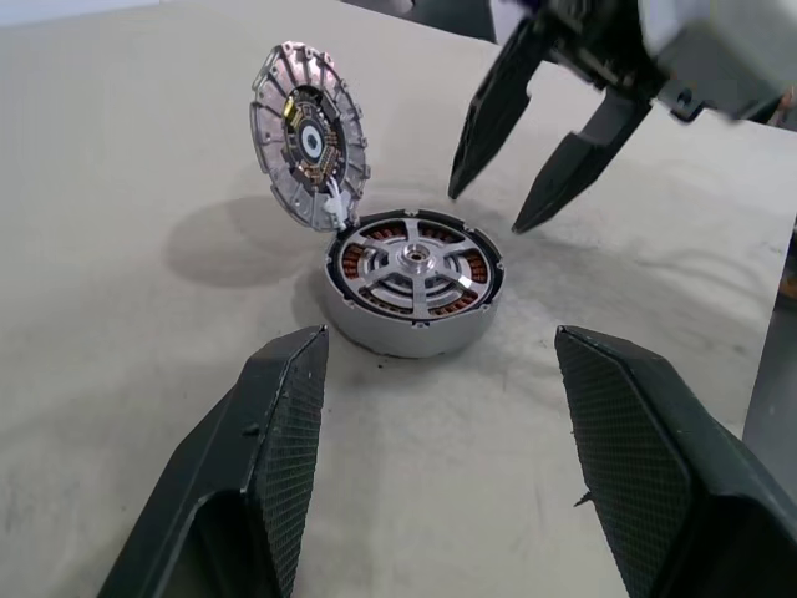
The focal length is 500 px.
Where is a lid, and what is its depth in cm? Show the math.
Position in the image: (311, 143)
Endpoints: (292, 43), (326, 230)
Apparent size = sqrt((326 - 292)**2 + (230 - 43)**2) = 190 px
Actual size ~ 8.2 cm
Distance = focal length * actual size / apparent size = 500 * 8.2 / 190 = 21.6 cm
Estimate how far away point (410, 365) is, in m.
0.232
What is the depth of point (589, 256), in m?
0.306
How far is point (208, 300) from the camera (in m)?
0.253
